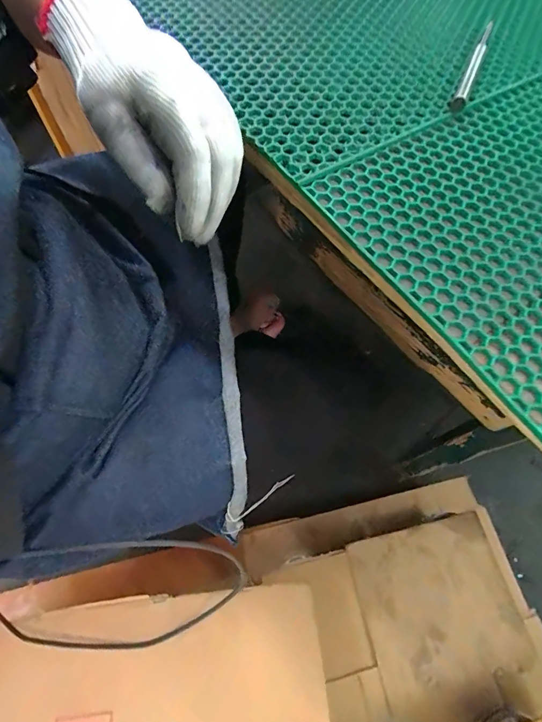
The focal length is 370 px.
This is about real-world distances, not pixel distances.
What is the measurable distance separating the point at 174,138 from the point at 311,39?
0.228 metres

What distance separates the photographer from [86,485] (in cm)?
31.5

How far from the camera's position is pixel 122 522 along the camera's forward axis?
0.337 meters

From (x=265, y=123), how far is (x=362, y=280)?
0.197 m

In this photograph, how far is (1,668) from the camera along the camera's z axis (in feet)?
1.392

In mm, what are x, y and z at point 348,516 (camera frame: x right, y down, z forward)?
(144, 289, 693)

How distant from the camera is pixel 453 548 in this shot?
0.577 meters

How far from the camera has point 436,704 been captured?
1.620 ft

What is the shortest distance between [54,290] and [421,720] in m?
0.663

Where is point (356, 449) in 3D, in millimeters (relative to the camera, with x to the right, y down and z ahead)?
(213, 220, 927)

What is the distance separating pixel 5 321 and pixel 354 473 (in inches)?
33.42

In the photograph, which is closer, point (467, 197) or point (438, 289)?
point (438, 289)

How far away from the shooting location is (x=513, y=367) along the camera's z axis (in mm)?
212

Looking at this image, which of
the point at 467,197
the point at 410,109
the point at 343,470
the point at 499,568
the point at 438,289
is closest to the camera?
the point at 438,289

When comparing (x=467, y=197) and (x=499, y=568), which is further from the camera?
(x=499, y=568)

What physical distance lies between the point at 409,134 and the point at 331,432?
76.9 centimetres

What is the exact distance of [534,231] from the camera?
0.254m

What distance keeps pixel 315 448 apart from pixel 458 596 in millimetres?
482

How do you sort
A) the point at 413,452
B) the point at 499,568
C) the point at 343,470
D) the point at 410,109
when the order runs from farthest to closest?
1. the point at 343,470
2. the point at 413,452
3. the point at 499,568
4. the point at 410,109

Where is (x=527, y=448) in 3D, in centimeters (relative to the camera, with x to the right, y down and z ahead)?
(56.1, 19.0, 81.3)

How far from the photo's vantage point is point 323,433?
3.207 ft

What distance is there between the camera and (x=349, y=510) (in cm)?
69.5
